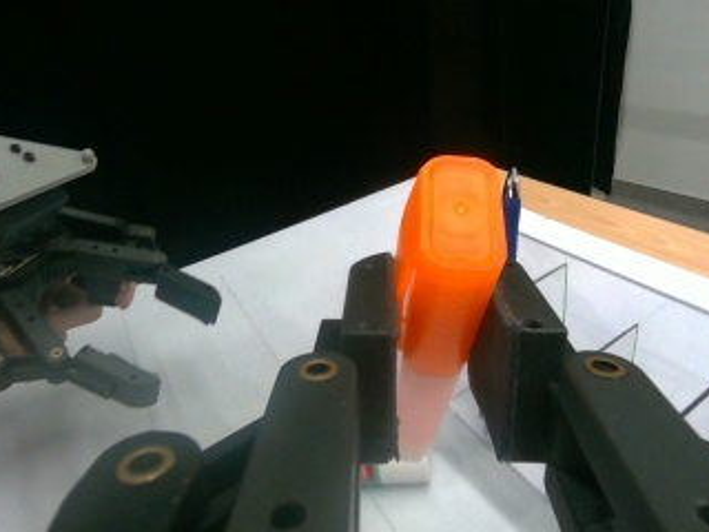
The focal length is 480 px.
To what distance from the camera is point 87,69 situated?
3.085 ft

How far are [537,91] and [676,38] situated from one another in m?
0.533

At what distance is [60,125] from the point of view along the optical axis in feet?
3.136

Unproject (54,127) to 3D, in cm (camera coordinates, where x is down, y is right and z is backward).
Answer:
(-26.4, -56.8, -95.3)

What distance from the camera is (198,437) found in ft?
1.038

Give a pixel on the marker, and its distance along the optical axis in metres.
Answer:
(446, 275), 0.081 metres

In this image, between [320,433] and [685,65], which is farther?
[685,65]

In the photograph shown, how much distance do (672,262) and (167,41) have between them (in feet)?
3.204

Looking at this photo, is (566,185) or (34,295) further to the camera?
(566,185)

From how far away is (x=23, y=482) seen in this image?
0.312 m

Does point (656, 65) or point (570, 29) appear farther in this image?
point (656, 65)

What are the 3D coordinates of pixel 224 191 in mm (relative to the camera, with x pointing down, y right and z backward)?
(-172, -297, -1140)

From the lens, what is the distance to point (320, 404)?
0.203 ft

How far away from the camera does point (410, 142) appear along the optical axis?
1.343 metres

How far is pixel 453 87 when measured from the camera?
4.351ft

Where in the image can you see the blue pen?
(510, 216)

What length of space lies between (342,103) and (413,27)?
0.873ft

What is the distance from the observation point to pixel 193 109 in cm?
104.6

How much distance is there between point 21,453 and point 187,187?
83.5 centimetres

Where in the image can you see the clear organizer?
(641, 320)
